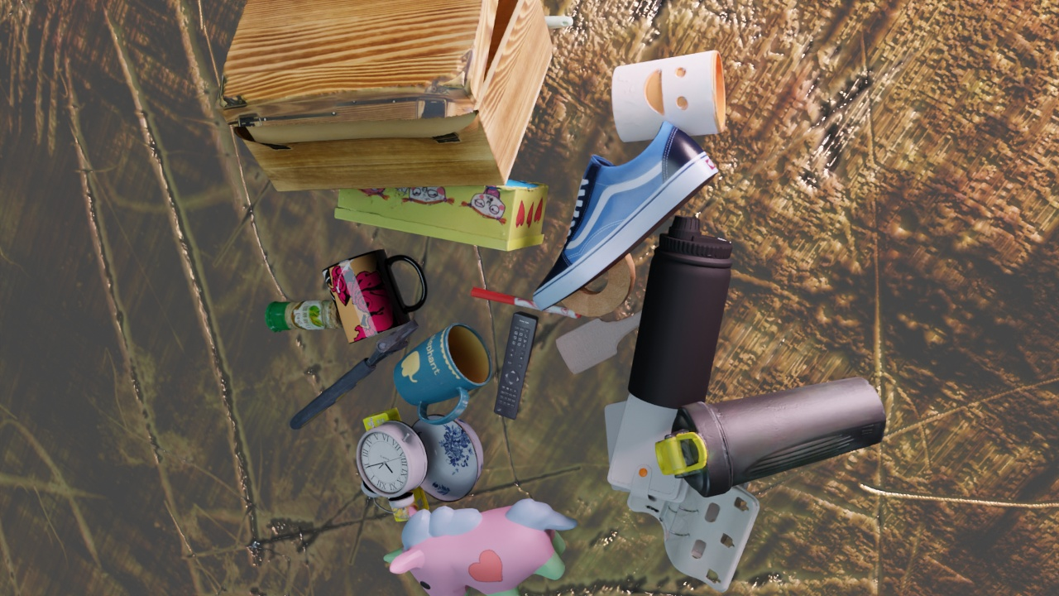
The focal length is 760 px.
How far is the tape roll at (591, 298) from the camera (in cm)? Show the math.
Opposite edges: (559, 304), (631, 254)
Real size across the view ≈ 10.1 cm
Apparent size = √((631 − 559)² + (304 − 254)²) = 88 px
Distance from the camera = focal length × real size ÷ apparent size = 760 × 10.1 ÷ 88 = 87.2 cm
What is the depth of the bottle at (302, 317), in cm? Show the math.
Opposite edges: (264, 317), (337, 314)
Real size across the view ≈ 9.8 cm
Apparent size = √((337 − 264)² + (317 − 314)²) = 73 px
Distance from the camera = focal length × real size ÷ apparent size = 760 × 9.8 ÷ 73 = 102.0 cm
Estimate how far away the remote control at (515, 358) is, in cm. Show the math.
Opposite edges: (525, 312), (503, 417)
Real size across the view ≈ 13.3 cm
Apparent size = √((525 − 503)² + (417 − 312)²) = 107 px
Distance from the camera = focal length × real size ÷ apparent size = 760 × 13.3 ÷ 107 = 94.5 cm
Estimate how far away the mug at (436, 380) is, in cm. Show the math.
Opposite edges: (406, 401), (481, 338)
Real size across the view ≈ 12.1 cm
Apparent size = √((481 − 406)² + (401 − 338)²) = 98 px
Distance from the camera = focal length × real size ÷ apparent size = 760 × 12.1 ÷ 98 = 93.8 cm
